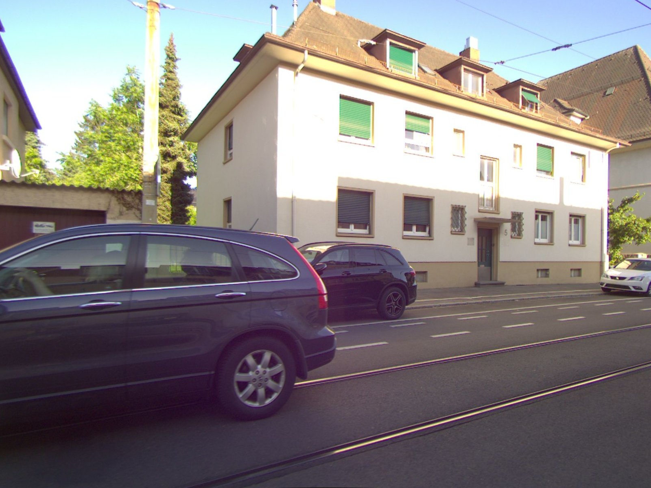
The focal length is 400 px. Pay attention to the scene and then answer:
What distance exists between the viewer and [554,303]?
38.0 ft

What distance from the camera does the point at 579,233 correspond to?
65.4 feet

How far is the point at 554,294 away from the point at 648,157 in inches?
722

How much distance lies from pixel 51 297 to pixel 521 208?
59.2ft

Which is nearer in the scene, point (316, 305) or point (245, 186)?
point (316, 305)

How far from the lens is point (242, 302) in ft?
11.4

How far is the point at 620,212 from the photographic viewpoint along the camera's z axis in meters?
23.6

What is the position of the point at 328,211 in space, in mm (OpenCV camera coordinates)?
(94, -980, 12453)

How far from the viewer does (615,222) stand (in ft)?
76.6

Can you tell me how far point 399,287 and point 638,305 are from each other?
7430mm

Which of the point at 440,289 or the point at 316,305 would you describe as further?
the point at 440,289

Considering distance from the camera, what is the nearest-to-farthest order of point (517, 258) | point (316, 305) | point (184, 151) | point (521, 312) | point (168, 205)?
1. point (316, 305)
2. point (521, 312)
3. point (517, 258)
4. point (168, 205)
5. point (184, 151)

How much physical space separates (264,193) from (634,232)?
22.4 meters

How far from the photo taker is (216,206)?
1691 cm

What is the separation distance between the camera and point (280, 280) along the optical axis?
3656mm

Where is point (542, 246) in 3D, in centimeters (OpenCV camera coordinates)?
(989, 11, 1820)

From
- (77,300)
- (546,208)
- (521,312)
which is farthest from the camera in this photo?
(546,208)

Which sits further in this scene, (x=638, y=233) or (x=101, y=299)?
(x=638, y=233)

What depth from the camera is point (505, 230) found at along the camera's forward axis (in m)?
16.9

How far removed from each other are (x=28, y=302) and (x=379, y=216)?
11.5 m

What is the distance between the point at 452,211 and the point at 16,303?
14479 millimetres

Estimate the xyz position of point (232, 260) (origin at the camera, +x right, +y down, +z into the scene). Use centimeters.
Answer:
(-83, 14, 358)

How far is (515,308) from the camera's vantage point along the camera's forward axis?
1067 cm
